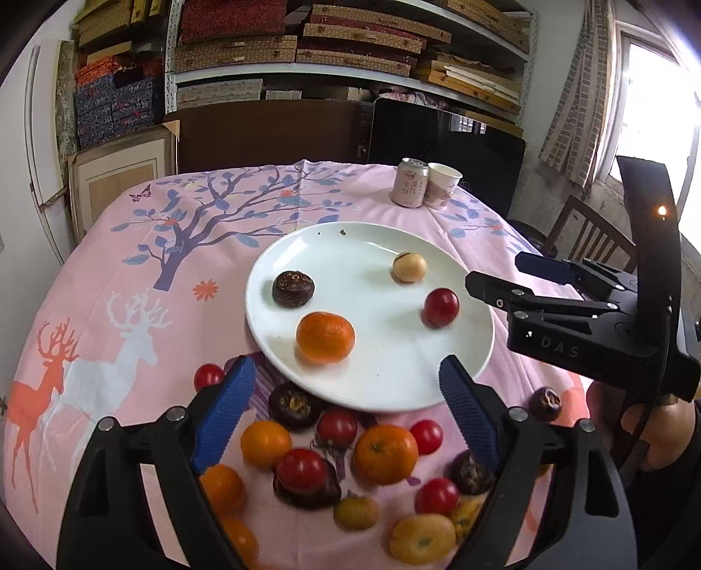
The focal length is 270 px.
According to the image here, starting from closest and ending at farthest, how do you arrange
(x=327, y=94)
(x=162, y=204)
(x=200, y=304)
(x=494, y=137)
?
(x=200, y=304), (x=162, y=204), (x=327, y=94), (x=494, y=137)

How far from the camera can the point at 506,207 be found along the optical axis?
1.411m

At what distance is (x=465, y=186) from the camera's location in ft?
4.217

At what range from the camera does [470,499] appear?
5.70 inches

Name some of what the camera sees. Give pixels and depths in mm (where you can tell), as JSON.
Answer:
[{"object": "table", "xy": [109, 271]}, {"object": "loose fruit", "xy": [385, 454], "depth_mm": 148}]

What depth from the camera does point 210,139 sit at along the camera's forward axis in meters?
0.938

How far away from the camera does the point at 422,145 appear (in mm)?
1113

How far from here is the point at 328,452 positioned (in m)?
0.169

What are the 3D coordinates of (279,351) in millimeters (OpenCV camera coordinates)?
(-56, 53, 219)

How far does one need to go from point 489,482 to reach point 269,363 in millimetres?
214

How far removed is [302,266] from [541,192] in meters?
1.659

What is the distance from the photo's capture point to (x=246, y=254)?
0.336m

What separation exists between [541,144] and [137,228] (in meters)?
1.897

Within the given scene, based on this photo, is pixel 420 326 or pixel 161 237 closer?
pixel 420 326

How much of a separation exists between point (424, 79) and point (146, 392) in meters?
1.453

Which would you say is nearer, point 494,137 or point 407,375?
point 407,375

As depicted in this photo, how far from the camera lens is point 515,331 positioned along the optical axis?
0.368 ft

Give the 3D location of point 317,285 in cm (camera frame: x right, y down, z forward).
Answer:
(-3.2, -0.4, 30.1)
